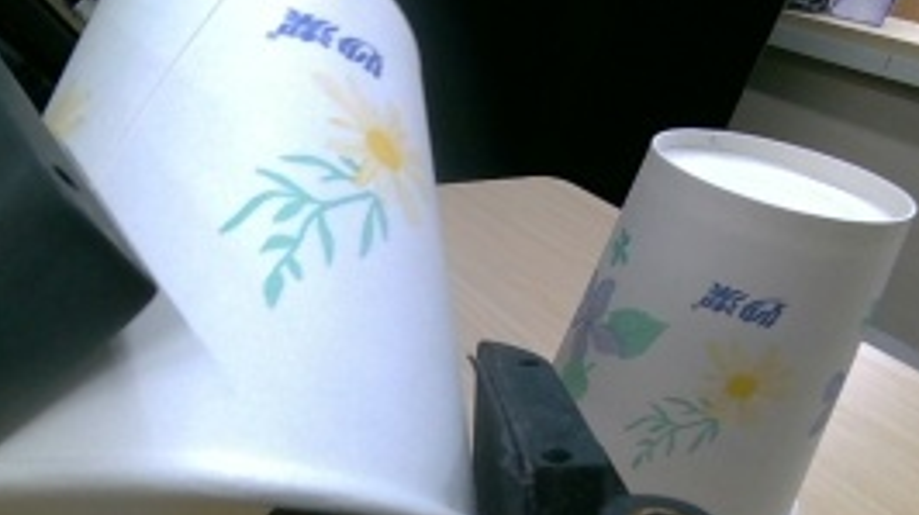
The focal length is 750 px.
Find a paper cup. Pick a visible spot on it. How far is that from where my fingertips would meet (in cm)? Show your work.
Where the fingertips would meet: at (438, 402), depth ≈ 11.2 cm
Paper cup: at (706, 350), depth ≈ 15.1 cm
Forward = object depth − fingertip depth = 15.1 − 11.2 = 3.9 cm
Right of the fingertips ≈ 5.7 cm
Down from the fingertips ≈ -0.8 cm
Straight-line distance = √(forward² + right² + down²) = √(3.9² + 5.7² + (-0.8)²) = 7.0 cm
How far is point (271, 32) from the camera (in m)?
0.09
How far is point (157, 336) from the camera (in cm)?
7.0
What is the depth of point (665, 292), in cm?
15.2
